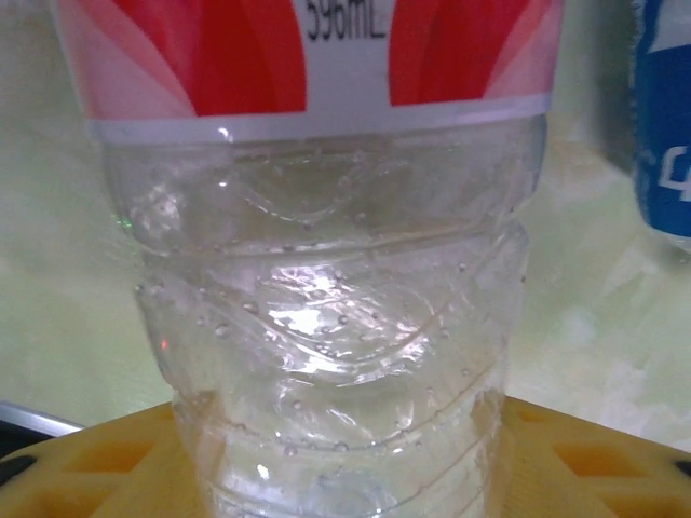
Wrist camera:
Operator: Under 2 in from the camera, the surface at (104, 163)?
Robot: no
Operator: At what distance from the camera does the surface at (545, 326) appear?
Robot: 140 mm from the camera.
